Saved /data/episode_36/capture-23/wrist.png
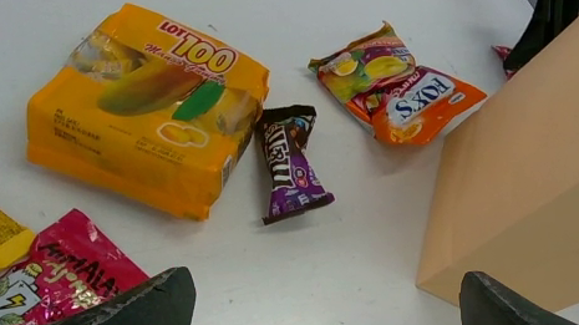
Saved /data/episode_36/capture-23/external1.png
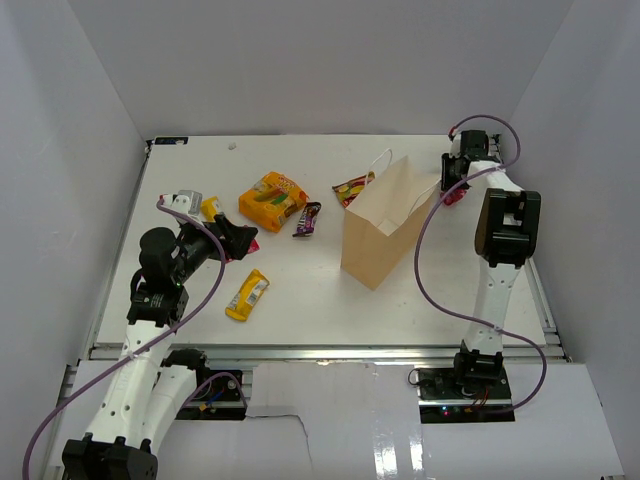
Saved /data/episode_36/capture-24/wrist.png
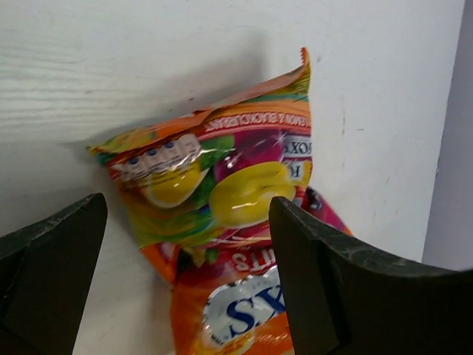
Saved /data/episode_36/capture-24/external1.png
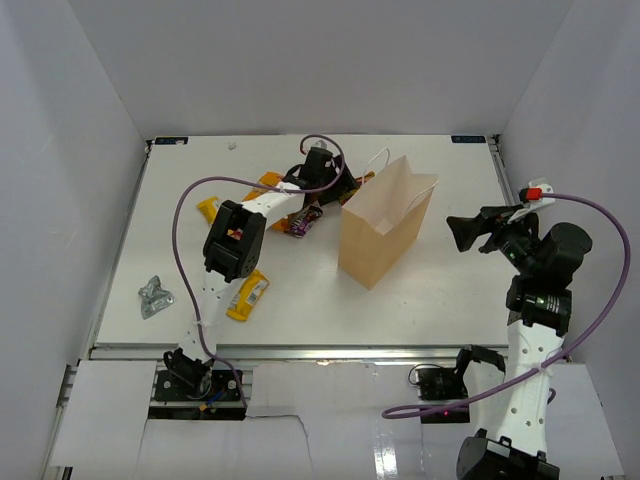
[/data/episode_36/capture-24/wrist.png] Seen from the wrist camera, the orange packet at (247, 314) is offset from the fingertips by 3 centimetres to the right.
